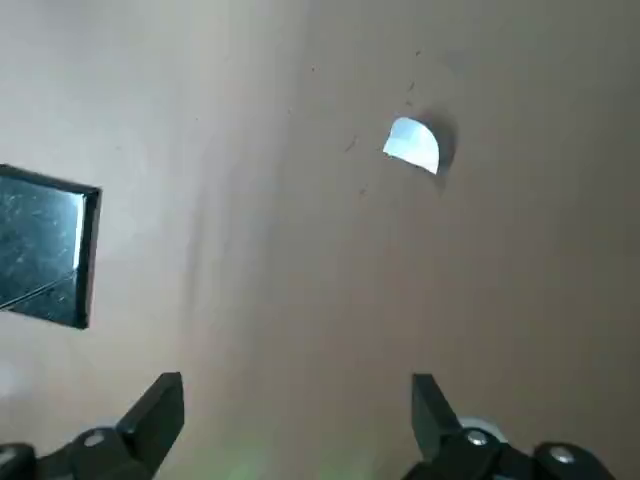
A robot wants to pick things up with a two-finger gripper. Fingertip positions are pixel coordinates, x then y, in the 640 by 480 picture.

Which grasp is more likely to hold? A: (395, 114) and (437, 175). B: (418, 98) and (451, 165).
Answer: A

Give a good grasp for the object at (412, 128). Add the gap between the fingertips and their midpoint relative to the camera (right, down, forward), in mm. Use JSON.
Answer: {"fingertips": [[393, 114], [443, 165]], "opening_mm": 85, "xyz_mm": [116, -121, 460]}

